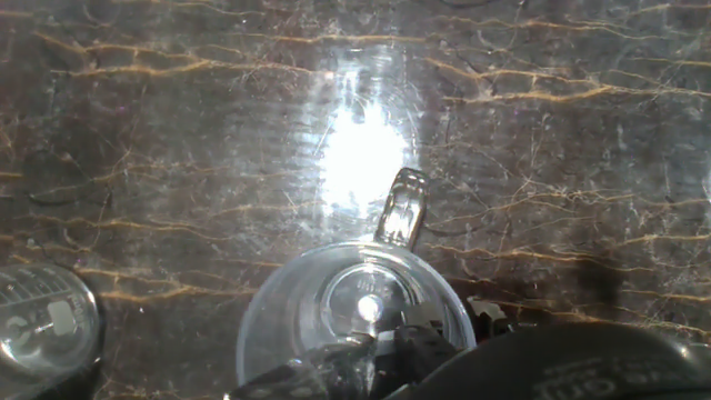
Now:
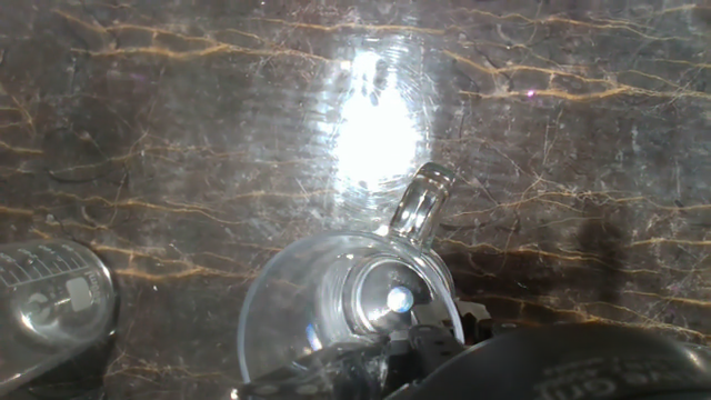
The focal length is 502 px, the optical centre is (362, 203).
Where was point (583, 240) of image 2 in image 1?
[577, 240]
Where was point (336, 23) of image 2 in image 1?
[317, 35]
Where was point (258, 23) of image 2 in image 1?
[239, 38]
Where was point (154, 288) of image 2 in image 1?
[141, 310]
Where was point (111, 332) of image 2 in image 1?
[97, 359]
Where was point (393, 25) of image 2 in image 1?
[375, 34]
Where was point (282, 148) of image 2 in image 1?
[268, 161]
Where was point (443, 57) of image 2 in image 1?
[426, 64]
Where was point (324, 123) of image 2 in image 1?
[310, 134]
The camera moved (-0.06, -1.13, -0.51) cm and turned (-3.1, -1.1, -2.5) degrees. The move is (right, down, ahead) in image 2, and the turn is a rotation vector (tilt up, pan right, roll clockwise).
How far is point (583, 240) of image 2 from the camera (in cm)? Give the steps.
In image 1: (577, 240)
Lens distortion: small
Without the rotation = (577, 240) rotated by (3.1, 1.1, 2.5) degrees = (587, 223)
Shift in y = 223 − 240 = -17 px
Pixels from centre = 223 − 203 = 20 px
Depth = (focal length × move down − pixels from centre × move ahead) ÷ shift = (502 × (-1.13) − 20 × (-0.51)) ÷ (-17) = (-567.26 − (-10.2)) ÷ (-17) = -557.06 ÷ (-17) = 32.8 cm
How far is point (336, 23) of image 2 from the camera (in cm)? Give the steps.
In image 1: (317, 35)
Lens distortion: small
Without the rotation = (317, 35) rotated by (3.1, 1.1, 2.5) degrees = (334, 3)
Shift in y = 3 − 23 = -20 px
Pixels from centre = 3 − 203 = -200 px
Depth = (focal length × move down − pixels from centre × move ahead) ÷ shift = (502 × (-1.13) − (-200) × (-0.51)) ÷ (-20) = (-567.26 − 102) ÷ (-20) = -669.26 ÷ (-20) = 33.5 cm
